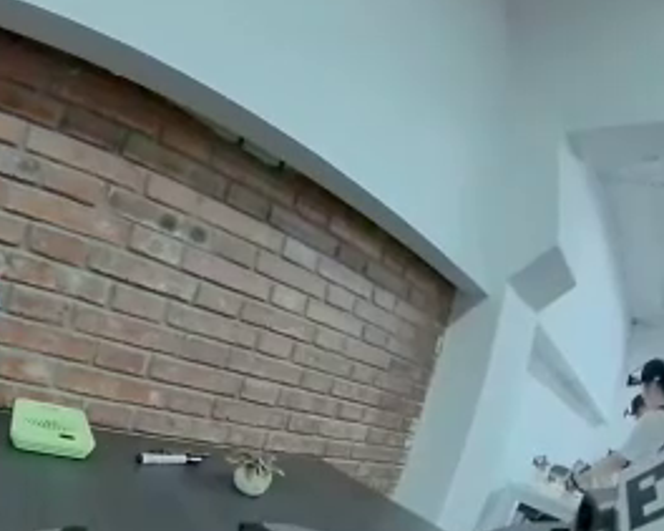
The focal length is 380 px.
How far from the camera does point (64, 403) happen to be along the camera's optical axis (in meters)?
0.550

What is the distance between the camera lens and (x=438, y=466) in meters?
1.317

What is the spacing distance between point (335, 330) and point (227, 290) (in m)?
0.371

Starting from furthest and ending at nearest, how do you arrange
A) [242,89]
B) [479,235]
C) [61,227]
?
[479,235] > [242,89] > [61,227]

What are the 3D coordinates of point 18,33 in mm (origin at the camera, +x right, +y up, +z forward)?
(-523, 478, 515)

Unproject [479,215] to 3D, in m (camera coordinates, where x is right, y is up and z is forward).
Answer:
(0.504, 0.176, 1.386)

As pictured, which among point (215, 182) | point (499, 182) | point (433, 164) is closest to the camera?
point (215, 182)

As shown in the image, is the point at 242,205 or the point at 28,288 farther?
the point at 242,205

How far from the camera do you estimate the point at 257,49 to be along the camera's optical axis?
2.418 ft

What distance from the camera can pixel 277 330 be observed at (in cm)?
93.0

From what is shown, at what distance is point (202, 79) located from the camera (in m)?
0.647

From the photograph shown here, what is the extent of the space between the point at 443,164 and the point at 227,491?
1.069m

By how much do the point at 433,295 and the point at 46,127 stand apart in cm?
129.3

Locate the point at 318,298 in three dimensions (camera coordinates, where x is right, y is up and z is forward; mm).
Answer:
(-34, -85, 1028)

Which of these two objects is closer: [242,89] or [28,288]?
[28,288]

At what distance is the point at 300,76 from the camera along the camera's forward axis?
0.813 m

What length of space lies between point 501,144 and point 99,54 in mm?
1451

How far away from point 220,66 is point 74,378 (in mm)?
657

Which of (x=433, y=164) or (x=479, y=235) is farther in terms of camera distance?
(x=479, y=235)

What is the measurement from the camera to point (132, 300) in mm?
664

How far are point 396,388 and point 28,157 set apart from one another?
1.242m

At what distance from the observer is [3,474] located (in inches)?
11.65

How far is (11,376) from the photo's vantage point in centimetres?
48.2
